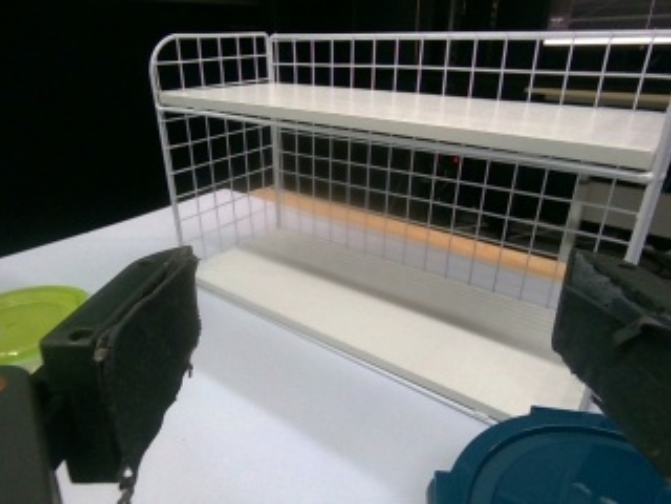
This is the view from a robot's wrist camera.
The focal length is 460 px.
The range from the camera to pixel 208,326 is 43 cm.
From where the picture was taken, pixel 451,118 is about 30 cm away.
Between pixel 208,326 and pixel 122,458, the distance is 37 cm.
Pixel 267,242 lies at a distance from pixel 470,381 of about 31 cm.
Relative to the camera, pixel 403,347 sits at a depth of 37 cm.
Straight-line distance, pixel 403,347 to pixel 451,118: 18 cm.
